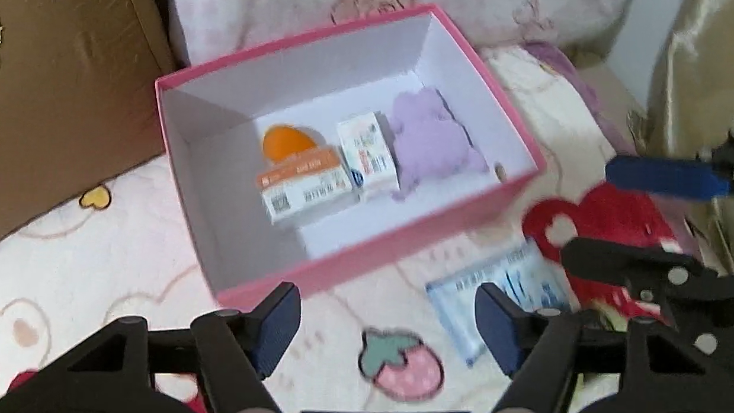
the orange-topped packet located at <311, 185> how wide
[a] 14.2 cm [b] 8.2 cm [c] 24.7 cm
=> [b] 8.2 cm
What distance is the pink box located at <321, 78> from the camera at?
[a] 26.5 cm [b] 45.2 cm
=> [b] 45.2 cm
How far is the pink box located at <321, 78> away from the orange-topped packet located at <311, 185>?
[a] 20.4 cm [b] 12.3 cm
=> [b] 12.3 cm
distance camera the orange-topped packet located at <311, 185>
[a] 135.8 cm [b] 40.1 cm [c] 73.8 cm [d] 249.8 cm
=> [b] 40.1 cm
